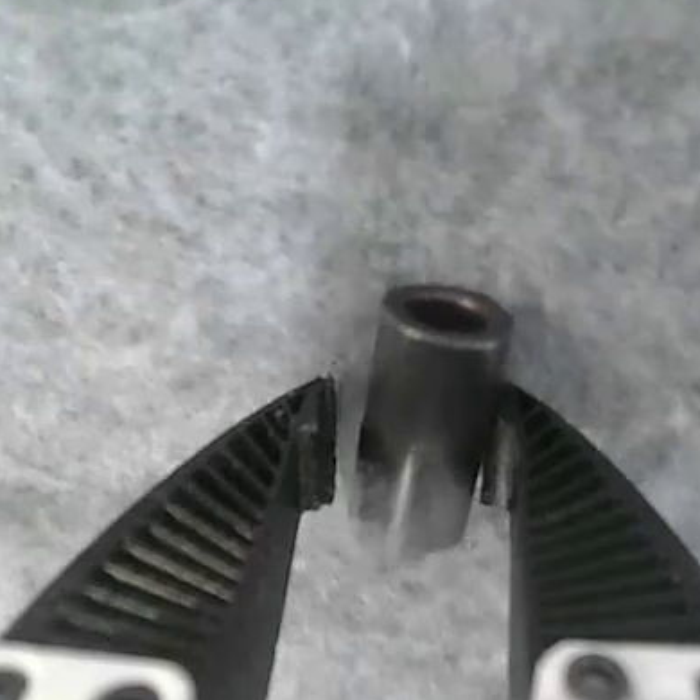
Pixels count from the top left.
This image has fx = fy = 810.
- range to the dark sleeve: 4.2 inches
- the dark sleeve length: 1.6 inches
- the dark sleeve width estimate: 0.7 inches
